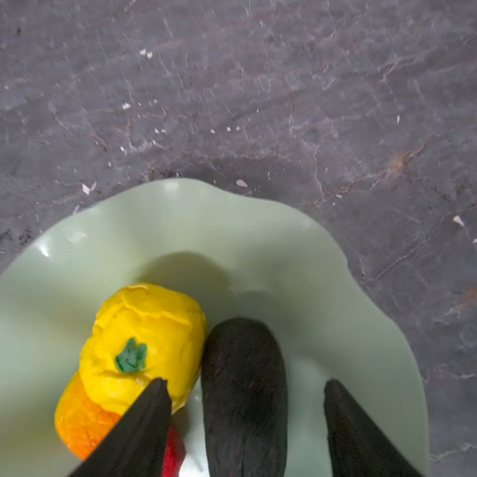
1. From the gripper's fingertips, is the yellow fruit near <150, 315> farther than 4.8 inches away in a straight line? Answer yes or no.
No.
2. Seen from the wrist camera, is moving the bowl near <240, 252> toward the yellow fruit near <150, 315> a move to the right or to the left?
left
